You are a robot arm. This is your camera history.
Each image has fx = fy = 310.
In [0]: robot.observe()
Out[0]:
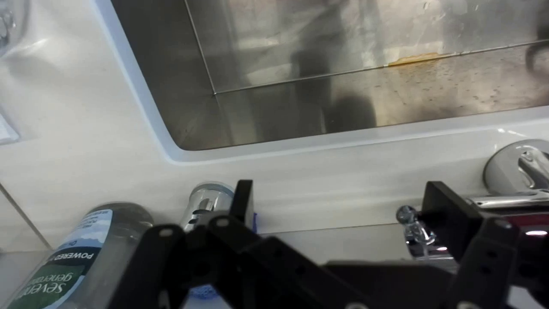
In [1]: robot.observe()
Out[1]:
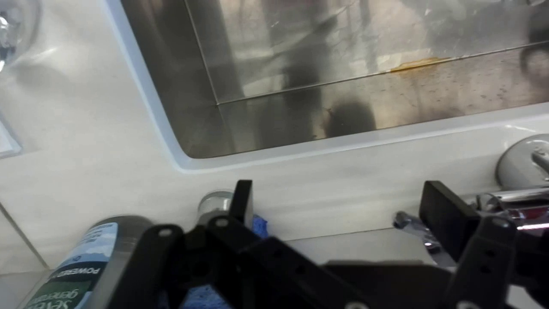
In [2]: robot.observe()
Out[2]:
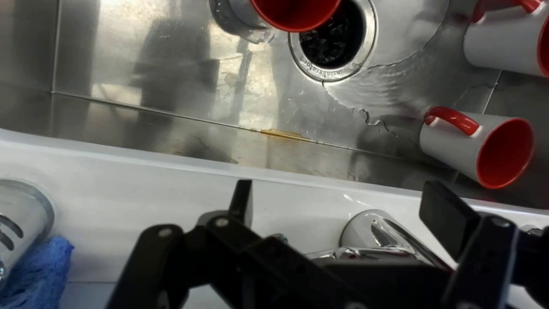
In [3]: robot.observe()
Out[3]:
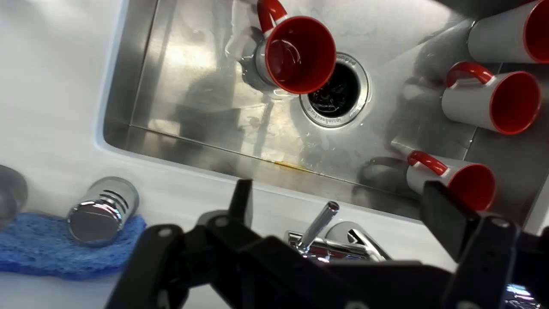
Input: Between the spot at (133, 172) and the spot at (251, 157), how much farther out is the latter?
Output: roughly 19.5 centimeters
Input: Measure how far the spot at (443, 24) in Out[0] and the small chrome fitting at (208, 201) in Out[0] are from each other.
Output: roughly 31.4 centimeters
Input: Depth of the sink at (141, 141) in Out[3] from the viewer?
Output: roughly 39.6 centimeters
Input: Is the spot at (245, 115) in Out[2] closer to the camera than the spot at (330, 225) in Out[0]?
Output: no
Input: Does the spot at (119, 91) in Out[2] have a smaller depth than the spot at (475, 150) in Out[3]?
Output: yes
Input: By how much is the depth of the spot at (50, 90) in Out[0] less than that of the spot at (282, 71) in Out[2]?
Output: 14.0 centimeters
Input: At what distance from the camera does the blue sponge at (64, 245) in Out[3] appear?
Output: roughly 26.4 centimeters
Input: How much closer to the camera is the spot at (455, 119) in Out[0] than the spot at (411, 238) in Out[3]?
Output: 14.1 centimeters
